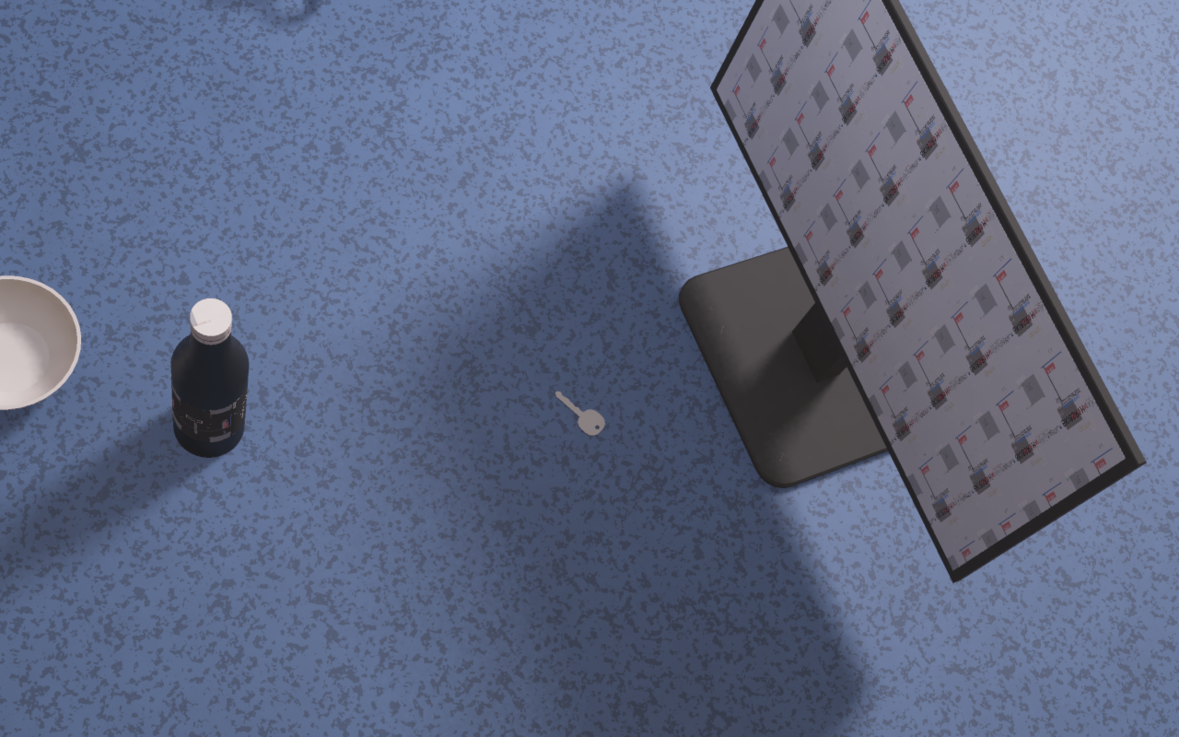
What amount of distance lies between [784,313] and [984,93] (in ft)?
1.194

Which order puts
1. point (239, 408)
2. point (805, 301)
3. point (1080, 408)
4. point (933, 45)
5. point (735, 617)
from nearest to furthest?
point (1080, 408), point (239, 408), point (735, 617), point (805, 301), point (933, 45)

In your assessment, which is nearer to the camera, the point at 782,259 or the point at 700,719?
the point at 700,719

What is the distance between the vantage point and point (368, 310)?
1.516 metres

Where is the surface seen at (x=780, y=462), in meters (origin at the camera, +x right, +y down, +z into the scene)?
(0.174, 0.086, 1.535)

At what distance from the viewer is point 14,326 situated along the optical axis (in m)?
1.437

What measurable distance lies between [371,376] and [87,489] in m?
0.260

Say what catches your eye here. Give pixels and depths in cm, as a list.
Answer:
- bottle [209,383]: 129.5 cm
- key [585,417]: 151.9 cm

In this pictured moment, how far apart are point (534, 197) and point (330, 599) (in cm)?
43.3

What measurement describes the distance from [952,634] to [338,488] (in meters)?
0.565

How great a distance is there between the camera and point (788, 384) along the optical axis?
1567 millimetres

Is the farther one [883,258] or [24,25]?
[24,25]

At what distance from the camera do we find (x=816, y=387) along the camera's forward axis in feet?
5.158

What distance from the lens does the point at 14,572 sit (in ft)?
4.477

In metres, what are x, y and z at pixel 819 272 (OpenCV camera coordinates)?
(0.202, -0.085, 1.483)

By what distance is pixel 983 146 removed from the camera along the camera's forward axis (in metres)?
1.730

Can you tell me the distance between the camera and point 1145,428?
1.643m

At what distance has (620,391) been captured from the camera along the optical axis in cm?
153.9
